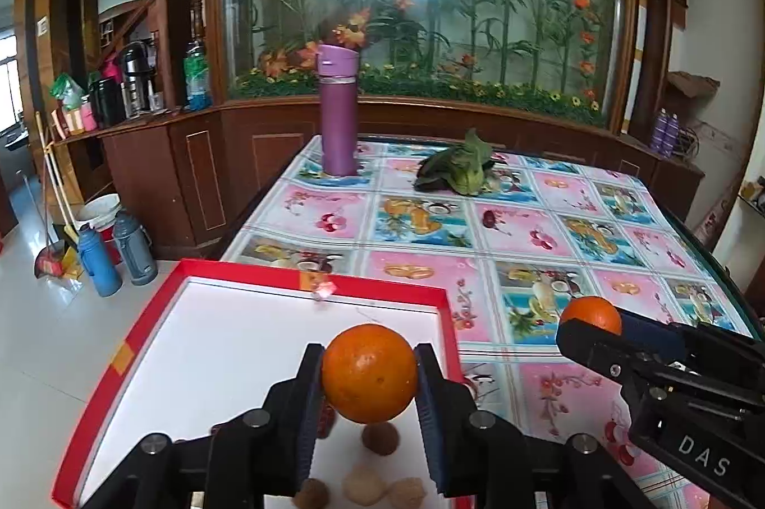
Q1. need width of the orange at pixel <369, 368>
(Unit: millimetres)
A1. ~30 millimetres

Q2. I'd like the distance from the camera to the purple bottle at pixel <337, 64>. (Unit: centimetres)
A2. ~45.8 centimetres

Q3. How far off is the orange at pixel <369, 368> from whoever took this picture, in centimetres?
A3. ~9.9 centimetres

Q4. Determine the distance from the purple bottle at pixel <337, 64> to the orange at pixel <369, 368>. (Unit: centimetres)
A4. ~49.6 centimetres

